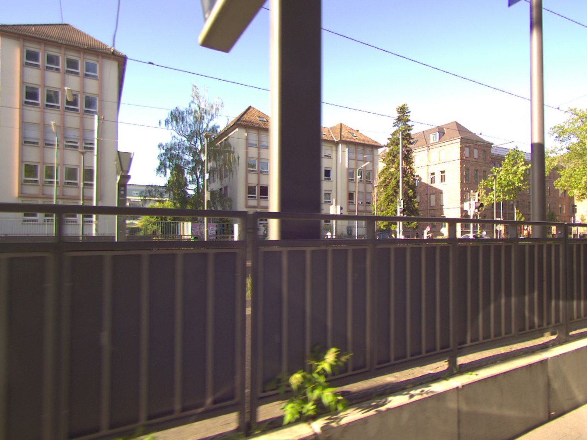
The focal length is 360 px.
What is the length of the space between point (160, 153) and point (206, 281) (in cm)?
4059

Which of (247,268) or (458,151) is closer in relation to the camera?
(247,268)

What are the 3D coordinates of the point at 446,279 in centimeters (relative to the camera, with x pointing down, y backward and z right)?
(36, -225, 97)

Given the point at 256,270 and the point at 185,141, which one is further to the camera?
the point at 185,141

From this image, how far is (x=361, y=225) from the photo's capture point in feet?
6.48

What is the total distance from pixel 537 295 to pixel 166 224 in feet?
114

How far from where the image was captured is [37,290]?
7.92m

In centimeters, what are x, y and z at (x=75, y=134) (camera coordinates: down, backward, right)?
(-751, -3397, -1978)

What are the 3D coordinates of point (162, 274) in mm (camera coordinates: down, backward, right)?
(1448, -10250, -3631)

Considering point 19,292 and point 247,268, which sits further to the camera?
point 247,268

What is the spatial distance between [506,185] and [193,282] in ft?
88.4

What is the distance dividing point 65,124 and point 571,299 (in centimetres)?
3927

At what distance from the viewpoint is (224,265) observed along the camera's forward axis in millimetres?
11053

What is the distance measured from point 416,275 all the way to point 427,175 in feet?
220

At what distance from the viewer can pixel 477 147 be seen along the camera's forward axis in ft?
201

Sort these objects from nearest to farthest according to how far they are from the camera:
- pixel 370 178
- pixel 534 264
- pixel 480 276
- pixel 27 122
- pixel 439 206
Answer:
pixel 480 276, pixel 534 264, pixel 27 122, pixel 370 178, pixel 439 206

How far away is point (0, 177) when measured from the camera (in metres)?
31.3

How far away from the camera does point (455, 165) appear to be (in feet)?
193

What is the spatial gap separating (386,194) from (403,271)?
4577cm

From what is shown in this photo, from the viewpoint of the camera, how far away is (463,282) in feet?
7.81

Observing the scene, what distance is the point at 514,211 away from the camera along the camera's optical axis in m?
65.5

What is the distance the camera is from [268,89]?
198cm

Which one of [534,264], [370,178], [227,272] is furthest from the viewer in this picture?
[370,178]
